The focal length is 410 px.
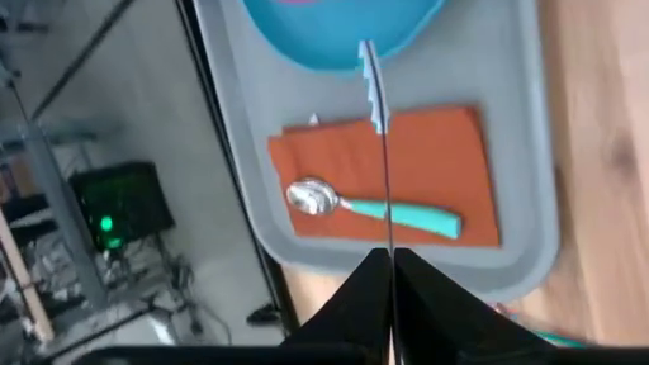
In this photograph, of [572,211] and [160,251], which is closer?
[572,211]

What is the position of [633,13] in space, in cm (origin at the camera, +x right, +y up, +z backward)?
(17.4, 9.6, -21.9)

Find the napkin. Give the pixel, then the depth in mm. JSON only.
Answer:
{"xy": [431, 155], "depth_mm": 326}

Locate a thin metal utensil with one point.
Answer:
[377,100]

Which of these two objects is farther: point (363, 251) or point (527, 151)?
point (363, 251)

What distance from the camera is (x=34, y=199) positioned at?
2.818 m

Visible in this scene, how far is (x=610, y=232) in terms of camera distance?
0.834ft

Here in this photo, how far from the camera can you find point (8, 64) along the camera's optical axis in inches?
194.39

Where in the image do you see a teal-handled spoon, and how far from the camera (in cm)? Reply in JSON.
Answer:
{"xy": [368, 208], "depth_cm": 38.3}

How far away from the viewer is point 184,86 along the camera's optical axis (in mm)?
2369

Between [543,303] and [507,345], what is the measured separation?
0.290m

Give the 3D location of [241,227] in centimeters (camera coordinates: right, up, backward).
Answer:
(-45.1, -25.0, -230.2)

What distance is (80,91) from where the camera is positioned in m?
3.585

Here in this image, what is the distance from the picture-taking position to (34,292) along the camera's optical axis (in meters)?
2.577

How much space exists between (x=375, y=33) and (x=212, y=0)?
0.228 metres

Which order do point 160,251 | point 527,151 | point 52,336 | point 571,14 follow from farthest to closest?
1. point 160,251
2. point 52,336
3. point 527,151
4. point 571,14

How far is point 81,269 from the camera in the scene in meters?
2.712

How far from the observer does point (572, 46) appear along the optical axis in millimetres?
244

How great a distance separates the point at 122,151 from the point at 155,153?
22.00 inches

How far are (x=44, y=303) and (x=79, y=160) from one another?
1115 millimetres
